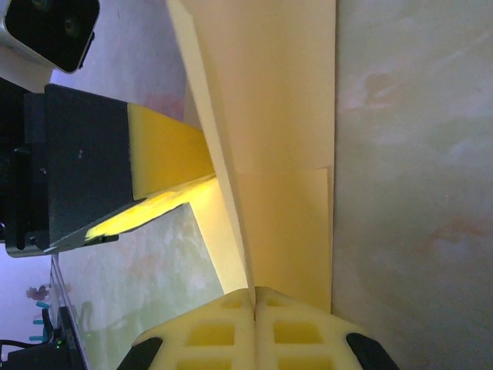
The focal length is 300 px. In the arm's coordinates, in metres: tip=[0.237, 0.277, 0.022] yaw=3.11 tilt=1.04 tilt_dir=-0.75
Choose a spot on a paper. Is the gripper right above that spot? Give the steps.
Paper: pixel (259, 58)
Spot straight below the gripper: (280, 298)
Gap right in the picture ≈ -0.006 m
Gap up in the picture ≈ 0.090 m
Picture right, in the arm's axes = (cos(yaw), sin(yaw)) = (cos(3.11), sin(3.11)) = (-1.000, 0.032)
Picture up, in the arm's axes = (-sin(yaw), cos(yaw)) = (-0.032, -1.000)
Move = gap right * picture right + gap up * picture up = -0.006 * (-1.000, 0.032) + 0.090 * (-0.032, -1.000) = (0.003, -0.090) m
New position = tip + move = (0.237, 0.277) + (0.003, -0.090) = (0.240, 0.187) m
Distance to move = sqrt(0.003^2 + (-0.090)^2) = 0.090 m
Lined up (within 0.02 m)? 0.090 >= 0.02, so no
